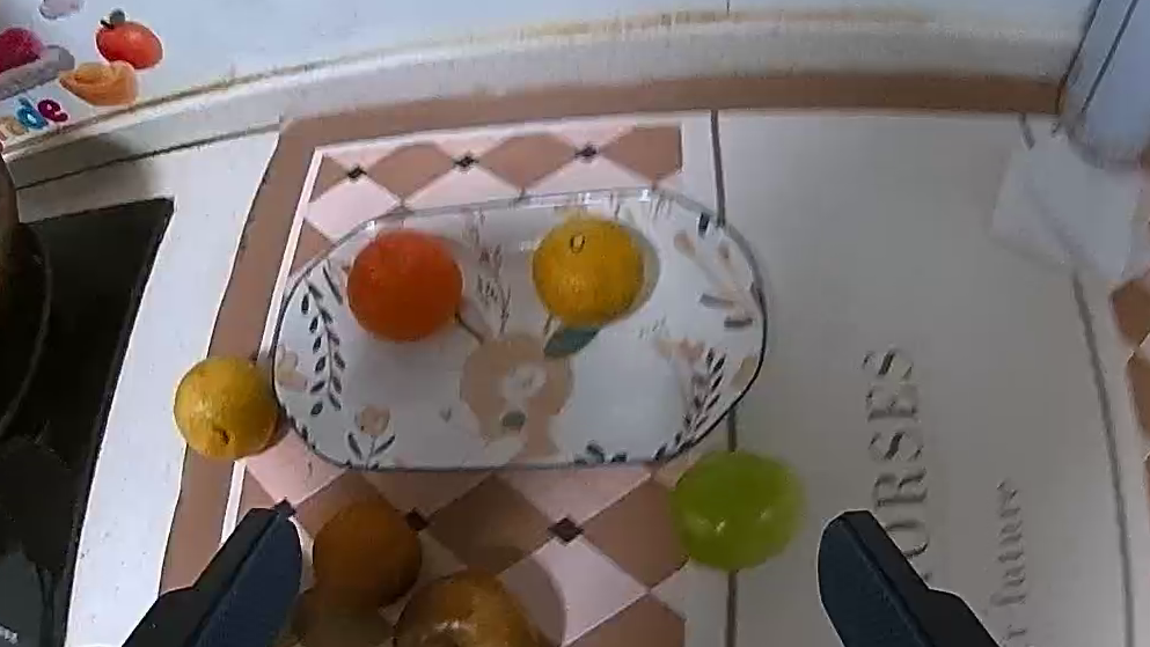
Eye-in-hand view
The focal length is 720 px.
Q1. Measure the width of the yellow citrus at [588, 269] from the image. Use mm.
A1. 56 mm

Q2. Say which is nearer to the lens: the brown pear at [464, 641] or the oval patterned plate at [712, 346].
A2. the brown pear

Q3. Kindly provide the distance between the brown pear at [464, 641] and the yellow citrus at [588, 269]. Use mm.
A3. 185 mm

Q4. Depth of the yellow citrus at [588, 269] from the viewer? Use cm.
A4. 35.1 cm

